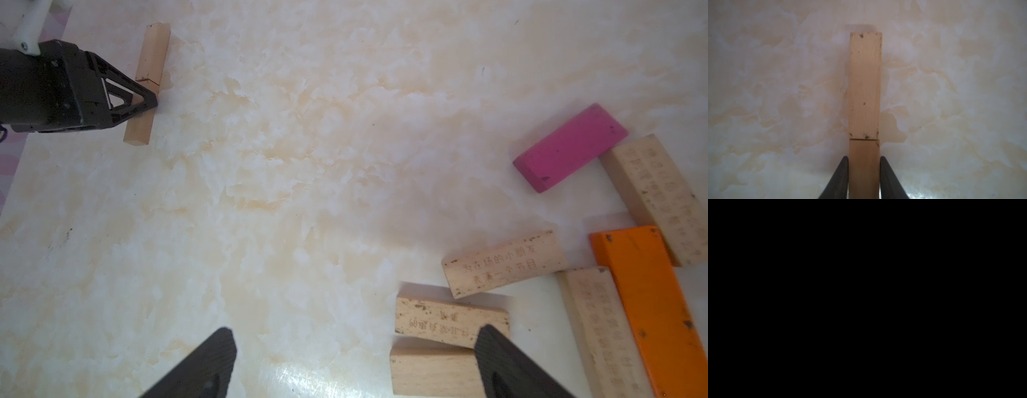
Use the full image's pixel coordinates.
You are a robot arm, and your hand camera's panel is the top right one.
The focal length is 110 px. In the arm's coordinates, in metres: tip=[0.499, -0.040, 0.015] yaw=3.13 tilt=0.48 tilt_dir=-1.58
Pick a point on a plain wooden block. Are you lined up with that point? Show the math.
Plain wooden block: at (864, 172)
Spot straight below the gripper: (864, 161)
Gap right in the picture: about 0.000 m
Gap up in the picture: about 0.001 m
Picture right, in the arm's axes = (cos(yaw), sin(yaw)) = (cos(3.13), sin(3.13)) = (-1.000, 0.012)
Picture up, in the arm's axes = (-sin(yaw), cos(yaw)) = (-0.012, -1.000)
Move = gap right * picture right + gap up * picture up = 0.000 * (-1.000, 0.012) + 0.001 * (-0.012, -1.000) = (0.000, -0.001) m
New position = tip + move = (0.499, -0.040) + (0.000, -0.001) = (0.499, -0.041) m
Distance to move = sqrt(0.000^2 + (-0.001)^2) = 0.001 m
Lined up (within 0.02 m)? 0.001 < 0.02, so yes
